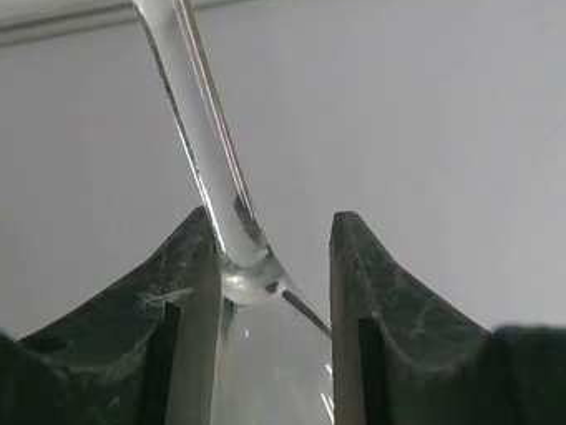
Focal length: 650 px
Input: How far away from the viewer does point (x=444, y=213) sit in cm? Round it.
Output: Approximately 84 cm.
Input: Depth estimate for point (x=68, y=97), please. [cm] Round it.
Output: Roughly 81 cm.
Input: Hey, which is nearer the camera, point (x=171, y=395) or point (x=19, y=77)?
Output: That would be point (x=171, y=395).
Input: What's the straight distance from point (x=68, y=97) over to point (x=17, y=248) in cm? Round it.
Output: Somewhere around 20 cm.
